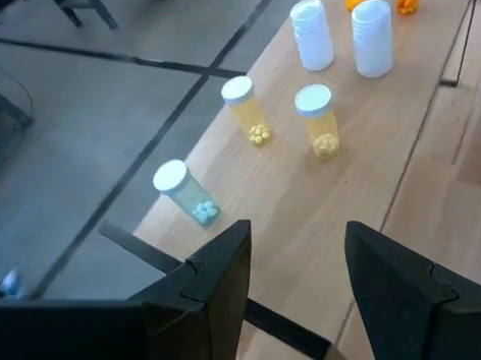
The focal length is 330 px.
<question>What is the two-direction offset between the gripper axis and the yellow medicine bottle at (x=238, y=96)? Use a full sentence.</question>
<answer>Aligning the claw with the yellow medicine bottle at (x=238, y=96) in the tool frame takes 3.9 centimetres to the left and 2.8 centimetres up.</answer>
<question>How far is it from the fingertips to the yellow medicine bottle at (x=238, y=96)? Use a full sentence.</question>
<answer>Measured from the fingertips, the yellow medicine bottle at (x=238, y=96) is 18.0 centimetres away.</answer>
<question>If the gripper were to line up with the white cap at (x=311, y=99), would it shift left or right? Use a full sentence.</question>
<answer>To reach the white cap at (x=311, y=99), the hand has to go right.</answer>
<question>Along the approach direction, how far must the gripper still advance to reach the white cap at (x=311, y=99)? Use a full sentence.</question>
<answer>In the gripper's forward direction, the gap from the tips to the white cap at (x=311, y=99) measures 14.3 centimetres.</answer>
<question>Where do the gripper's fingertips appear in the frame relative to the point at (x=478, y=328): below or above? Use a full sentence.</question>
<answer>The gripper's fingertips appear above the point at (x=478, y=328) in the frame.</answer>
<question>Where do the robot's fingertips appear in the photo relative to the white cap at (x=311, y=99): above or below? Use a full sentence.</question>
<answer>The robot's fingertips appear below the white cap at (x=311, y=99) in the photo.</answer>
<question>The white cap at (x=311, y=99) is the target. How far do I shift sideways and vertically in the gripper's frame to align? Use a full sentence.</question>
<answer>Aligning the claw with the white cap at (x=311, y=99) in the gripper's frame takes 1.6 centimetres to the right and 2.9 centimetres up.</answer>
